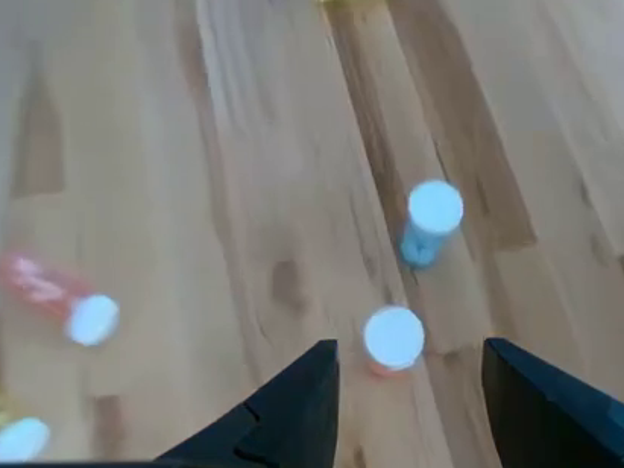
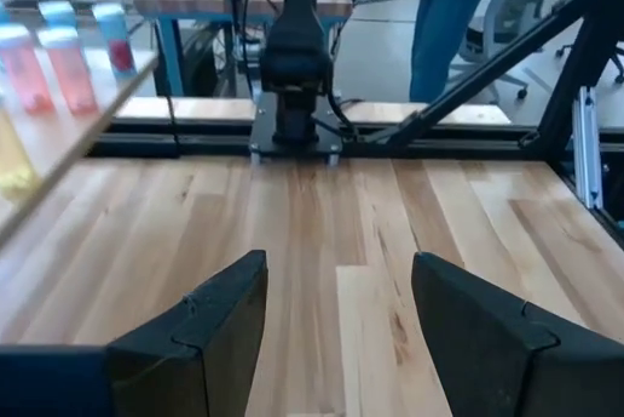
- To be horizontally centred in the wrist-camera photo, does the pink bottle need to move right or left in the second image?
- right
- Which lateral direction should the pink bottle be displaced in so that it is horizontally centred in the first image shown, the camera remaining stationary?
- right
